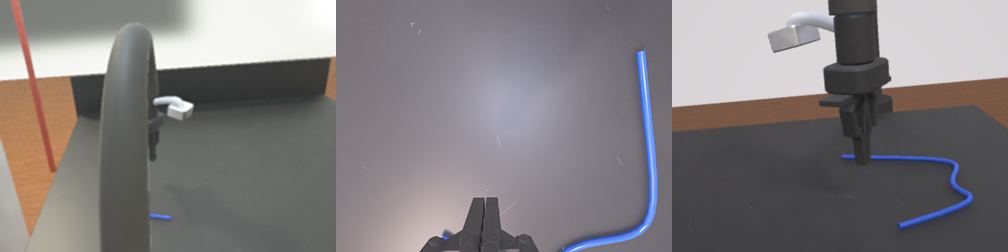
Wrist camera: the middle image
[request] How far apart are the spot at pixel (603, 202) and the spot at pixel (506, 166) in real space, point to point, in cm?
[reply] 9.9 centimetres
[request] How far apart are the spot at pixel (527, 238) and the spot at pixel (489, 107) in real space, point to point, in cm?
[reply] 10.7 centimetres
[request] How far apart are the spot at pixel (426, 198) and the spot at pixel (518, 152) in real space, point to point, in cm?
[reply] 9.2 centimetres
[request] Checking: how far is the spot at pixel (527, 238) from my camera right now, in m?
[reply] 0.097 metres
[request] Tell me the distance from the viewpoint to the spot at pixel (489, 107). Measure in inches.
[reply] 7.0 inches
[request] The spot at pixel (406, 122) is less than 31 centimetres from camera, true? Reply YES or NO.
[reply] YES
